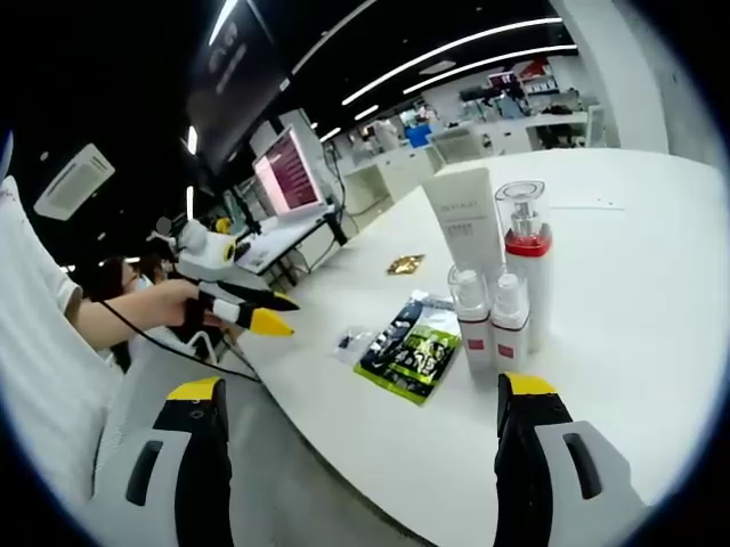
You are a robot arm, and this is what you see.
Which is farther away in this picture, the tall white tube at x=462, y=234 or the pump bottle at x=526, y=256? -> The tall white tube
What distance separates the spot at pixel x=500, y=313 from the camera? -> 15.7 cm
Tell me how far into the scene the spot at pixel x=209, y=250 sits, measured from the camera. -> 26.9 cm
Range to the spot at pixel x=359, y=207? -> 377.2 cm
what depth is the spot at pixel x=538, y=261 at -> 14.8 cm
